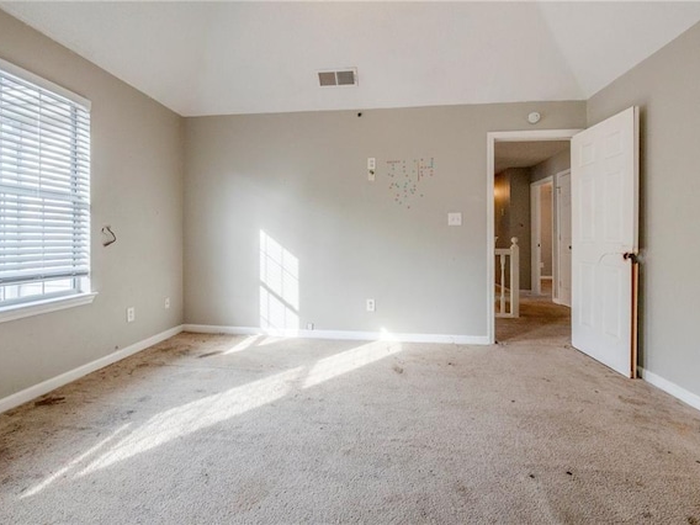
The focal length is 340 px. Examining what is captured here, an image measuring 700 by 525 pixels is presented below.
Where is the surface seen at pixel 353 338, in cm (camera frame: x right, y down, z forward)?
(2, 78, 353)

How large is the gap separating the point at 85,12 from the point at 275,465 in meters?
3.02

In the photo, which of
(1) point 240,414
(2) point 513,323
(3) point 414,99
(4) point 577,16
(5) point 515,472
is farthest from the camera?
(2) point 513,323

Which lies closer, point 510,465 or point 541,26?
point 510,465

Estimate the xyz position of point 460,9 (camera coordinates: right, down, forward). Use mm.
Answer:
(839, -1941, 2647)

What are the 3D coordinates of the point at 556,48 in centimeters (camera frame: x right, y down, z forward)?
(169, -176, 287)

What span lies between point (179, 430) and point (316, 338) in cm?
184

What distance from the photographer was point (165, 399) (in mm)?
2131

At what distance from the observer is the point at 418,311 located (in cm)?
346

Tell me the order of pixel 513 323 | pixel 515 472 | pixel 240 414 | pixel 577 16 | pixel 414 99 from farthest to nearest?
pixel 513 323 > pixel 414 99 > pixel 577 16 > pixel 240 414 > pixel 515 472

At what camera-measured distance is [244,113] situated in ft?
11.7

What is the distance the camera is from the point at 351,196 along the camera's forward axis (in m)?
3.50

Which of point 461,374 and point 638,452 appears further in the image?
point 461,374

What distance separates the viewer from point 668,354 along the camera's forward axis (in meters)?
2.38

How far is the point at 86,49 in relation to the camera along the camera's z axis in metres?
2.42

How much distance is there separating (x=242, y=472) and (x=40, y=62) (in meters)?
2.78

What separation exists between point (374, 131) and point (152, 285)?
2649mm

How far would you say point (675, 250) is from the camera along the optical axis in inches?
91.4

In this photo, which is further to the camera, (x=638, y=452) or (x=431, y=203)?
(x=431, y=203)

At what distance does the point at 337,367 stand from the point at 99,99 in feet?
9.23

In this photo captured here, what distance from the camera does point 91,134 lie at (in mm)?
2525

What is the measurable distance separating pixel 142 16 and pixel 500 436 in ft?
11.8

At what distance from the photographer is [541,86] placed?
10.4ft
